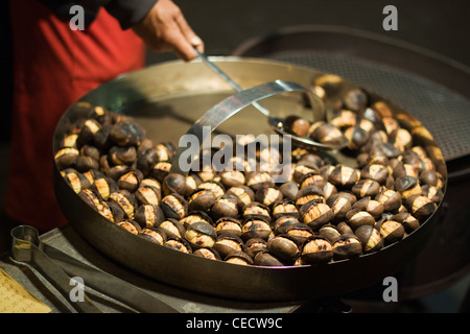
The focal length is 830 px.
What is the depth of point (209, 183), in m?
0.979
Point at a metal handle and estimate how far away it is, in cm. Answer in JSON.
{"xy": [227, 114], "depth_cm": 94.5}
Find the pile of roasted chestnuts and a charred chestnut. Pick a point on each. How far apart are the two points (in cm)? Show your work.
Pile of roasted chestnuts: at (253, 197), depth ≈ 97.5 cm
Charred chestnut: at (126, 134), depth ≈ 101.1 cm
Offset in the image plane ≈ 17.1 cm
Depth offset = 101.1 − 97.5 = 3.6 cm
Distance = √(offset in the image plane² + depth offset²) = √(17.1² + 3.6²) = 17.5 cm
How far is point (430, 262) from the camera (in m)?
1.211
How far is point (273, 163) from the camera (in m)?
1.026
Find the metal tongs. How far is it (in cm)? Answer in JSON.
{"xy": [75, 267], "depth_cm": 87.3}
